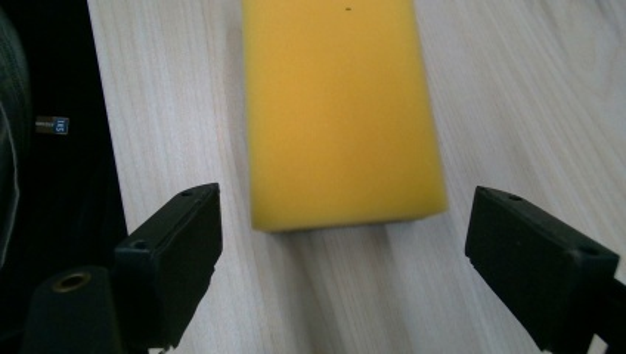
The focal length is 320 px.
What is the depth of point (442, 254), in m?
0.14
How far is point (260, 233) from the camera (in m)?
0.14
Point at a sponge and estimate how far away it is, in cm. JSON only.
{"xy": [344, 152], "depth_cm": 11.6}
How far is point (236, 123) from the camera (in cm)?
15.4
